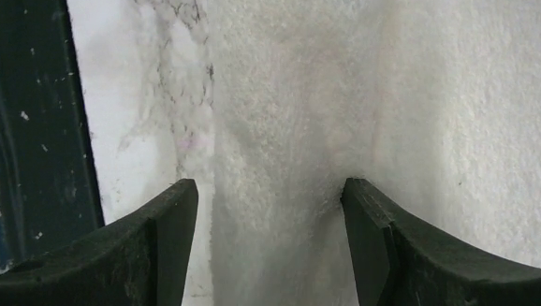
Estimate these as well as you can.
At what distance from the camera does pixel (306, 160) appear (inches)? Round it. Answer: Pixel (306, 160) sits about 6 inches away.
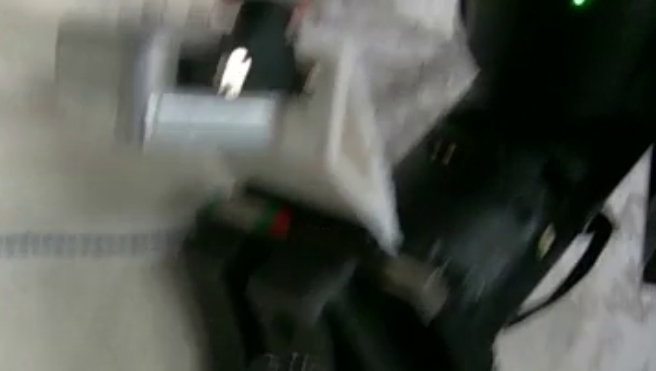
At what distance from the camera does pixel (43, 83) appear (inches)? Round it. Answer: Pixel (43, 83) sits about 9 inches away.
